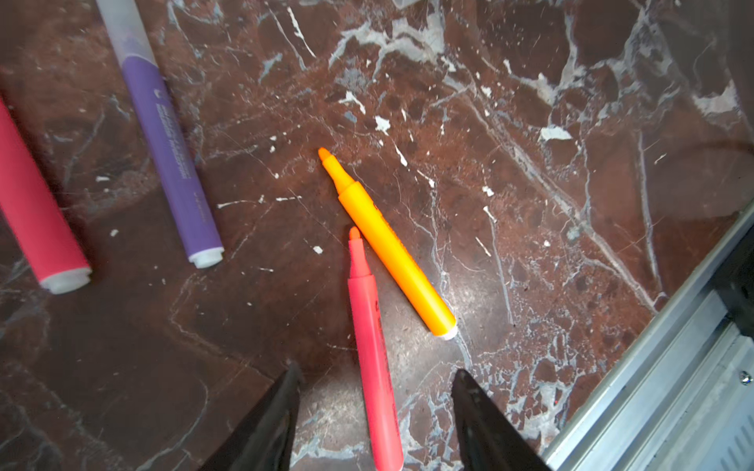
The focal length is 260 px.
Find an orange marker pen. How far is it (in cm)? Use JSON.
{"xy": [430, 306], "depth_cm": 14.7}
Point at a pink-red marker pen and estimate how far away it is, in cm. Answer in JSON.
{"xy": [362, 285], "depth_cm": 14.1}
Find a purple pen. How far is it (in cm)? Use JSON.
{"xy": [127, 33], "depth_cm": 12.9}
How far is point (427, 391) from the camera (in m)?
0.155
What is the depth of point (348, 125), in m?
0.161
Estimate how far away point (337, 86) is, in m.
0.162
